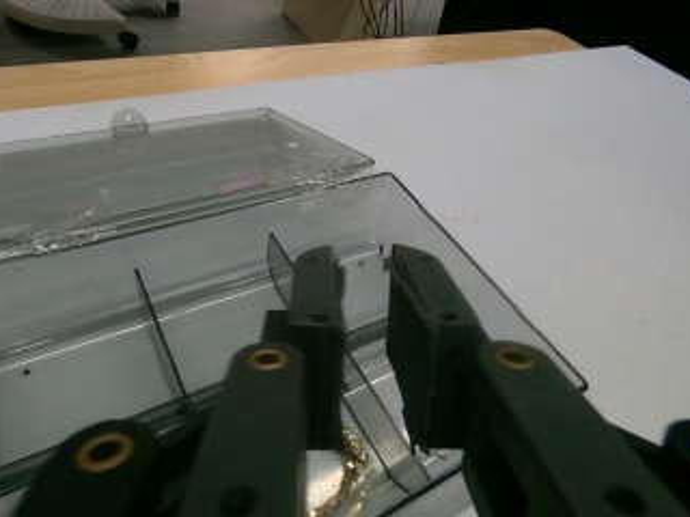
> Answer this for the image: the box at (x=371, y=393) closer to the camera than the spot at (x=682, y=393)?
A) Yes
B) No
A
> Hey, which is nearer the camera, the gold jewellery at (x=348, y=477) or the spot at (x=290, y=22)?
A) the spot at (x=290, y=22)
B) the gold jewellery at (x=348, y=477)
B
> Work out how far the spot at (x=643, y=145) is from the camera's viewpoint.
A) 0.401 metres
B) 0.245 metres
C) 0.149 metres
A
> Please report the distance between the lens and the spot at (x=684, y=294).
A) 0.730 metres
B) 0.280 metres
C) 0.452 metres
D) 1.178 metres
B
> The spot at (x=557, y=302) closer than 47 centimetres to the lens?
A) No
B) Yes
B
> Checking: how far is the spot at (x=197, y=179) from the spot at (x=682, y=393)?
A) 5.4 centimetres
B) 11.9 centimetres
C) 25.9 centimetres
C
